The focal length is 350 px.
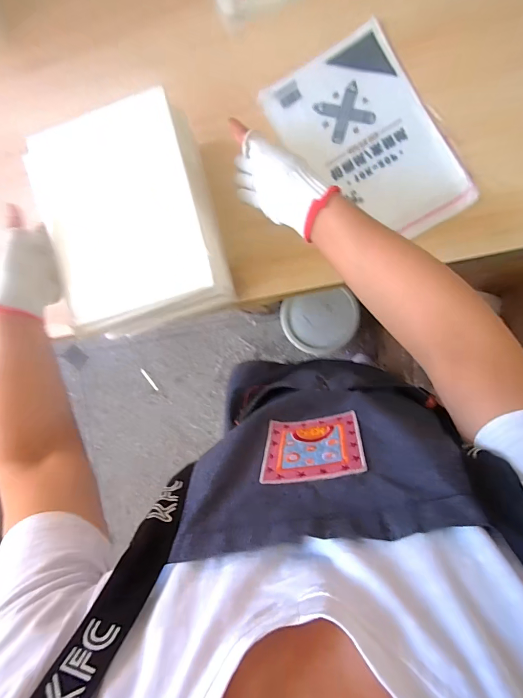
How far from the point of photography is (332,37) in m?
0.579

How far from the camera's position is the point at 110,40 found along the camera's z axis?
23.88 inches

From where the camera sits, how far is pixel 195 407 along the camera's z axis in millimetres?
1471

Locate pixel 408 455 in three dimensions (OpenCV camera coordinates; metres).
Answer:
(0.101, 0.074, 0.242)

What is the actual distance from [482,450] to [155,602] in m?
0.227

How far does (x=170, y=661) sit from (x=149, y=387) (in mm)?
1369

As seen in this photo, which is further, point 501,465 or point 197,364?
point 197,364

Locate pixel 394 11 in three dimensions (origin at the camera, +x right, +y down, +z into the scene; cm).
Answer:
(20.7, -52.5, 54.5)

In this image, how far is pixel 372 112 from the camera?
530 millimetres

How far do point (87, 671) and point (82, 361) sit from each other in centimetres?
153.2

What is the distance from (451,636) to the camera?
0.149 m

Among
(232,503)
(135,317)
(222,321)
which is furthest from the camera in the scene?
(222,321)

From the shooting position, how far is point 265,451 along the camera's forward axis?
0.300 metres

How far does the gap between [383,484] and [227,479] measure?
0.385 feet

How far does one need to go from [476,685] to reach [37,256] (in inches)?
21.77

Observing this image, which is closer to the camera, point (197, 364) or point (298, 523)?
point (298, 523)

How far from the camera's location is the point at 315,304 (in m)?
1.145

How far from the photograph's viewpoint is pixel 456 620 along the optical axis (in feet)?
0.502

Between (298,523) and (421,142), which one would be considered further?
(421,142)

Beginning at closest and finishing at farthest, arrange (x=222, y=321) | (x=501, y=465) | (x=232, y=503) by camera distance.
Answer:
(x=501, y=465) < (x=232, y=503) < (x=222, y=321)

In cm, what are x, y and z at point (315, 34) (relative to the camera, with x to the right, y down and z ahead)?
(9.0, -51.9, 57.8)

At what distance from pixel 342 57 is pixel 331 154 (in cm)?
14.3

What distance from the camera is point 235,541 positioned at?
223mm
